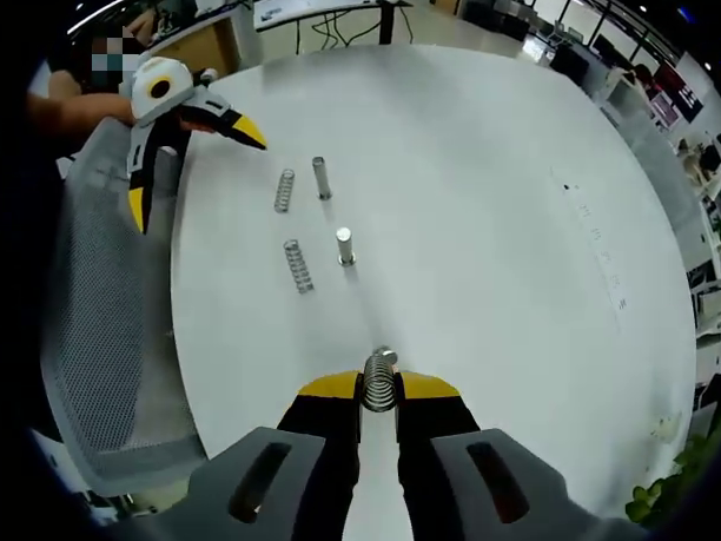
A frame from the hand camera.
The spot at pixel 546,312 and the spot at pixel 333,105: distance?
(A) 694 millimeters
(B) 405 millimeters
B
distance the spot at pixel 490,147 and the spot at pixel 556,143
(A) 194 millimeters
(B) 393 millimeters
A
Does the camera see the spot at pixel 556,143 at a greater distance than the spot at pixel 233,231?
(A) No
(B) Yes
B
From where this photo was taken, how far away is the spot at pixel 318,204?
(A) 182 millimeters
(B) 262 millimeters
B
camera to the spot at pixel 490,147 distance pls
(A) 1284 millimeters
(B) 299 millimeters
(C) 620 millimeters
B
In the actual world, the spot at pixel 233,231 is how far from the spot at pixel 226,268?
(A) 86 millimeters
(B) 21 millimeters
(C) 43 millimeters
C
